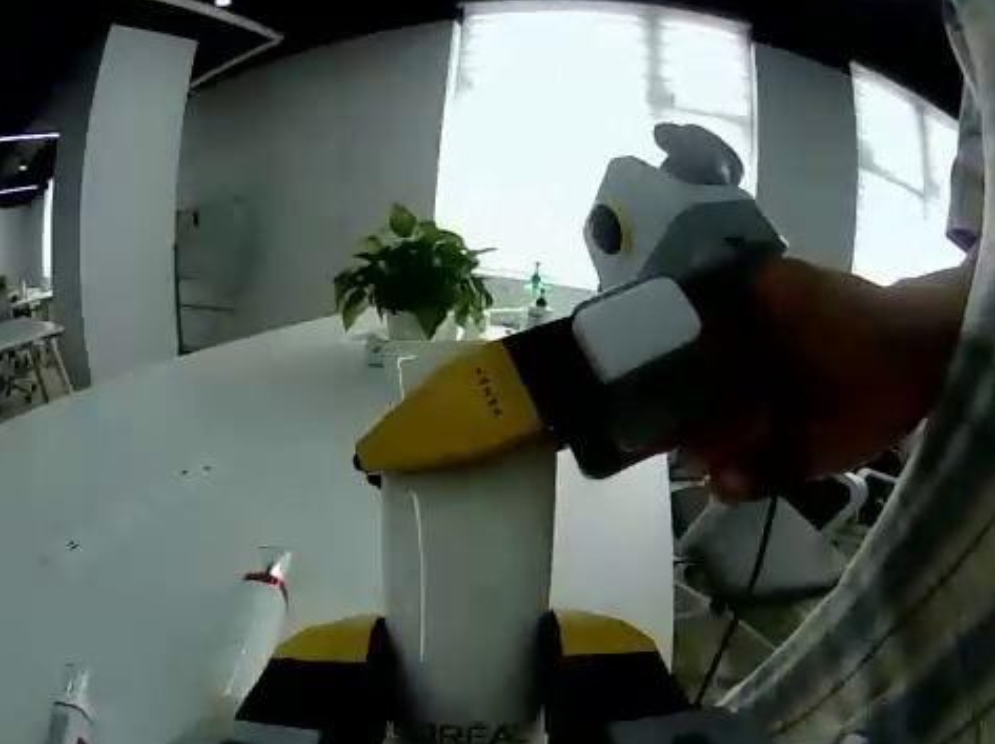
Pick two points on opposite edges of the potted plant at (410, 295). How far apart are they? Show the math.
Actual span ~ 29.0 cm
Opposite edges: (389, 338), (443, 230)
Apparent span = sqrt((443 - 389)**2 + (338 - 230)**2) = 121 px
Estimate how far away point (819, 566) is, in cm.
77.4
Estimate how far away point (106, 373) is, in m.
2.032
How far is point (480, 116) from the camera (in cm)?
204.9
